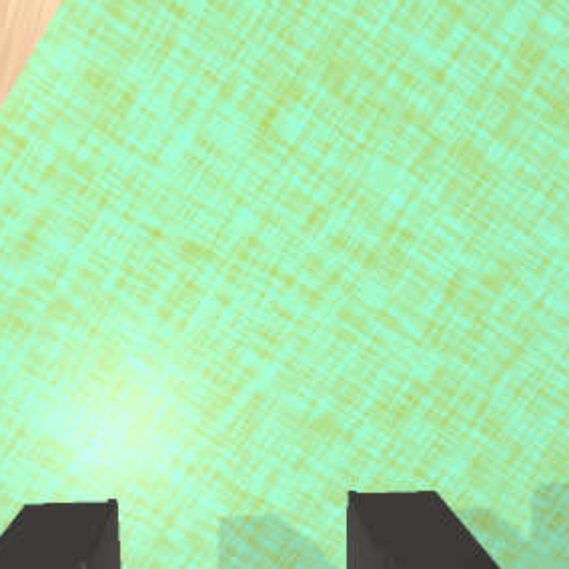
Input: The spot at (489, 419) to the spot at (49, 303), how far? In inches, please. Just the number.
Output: 4.5
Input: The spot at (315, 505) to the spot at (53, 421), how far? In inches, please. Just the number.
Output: 2.8
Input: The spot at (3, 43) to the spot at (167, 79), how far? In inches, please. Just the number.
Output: 1.5
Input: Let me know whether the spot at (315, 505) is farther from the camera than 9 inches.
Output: Nope.
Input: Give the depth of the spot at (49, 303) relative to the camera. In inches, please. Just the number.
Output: 4.9
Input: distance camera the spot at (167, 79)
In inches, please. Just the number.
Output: 4.9
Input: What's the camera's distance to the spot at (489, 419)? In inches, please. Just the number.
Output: 5.4
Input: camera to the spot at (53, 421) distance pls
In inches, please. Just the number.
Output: 4.9
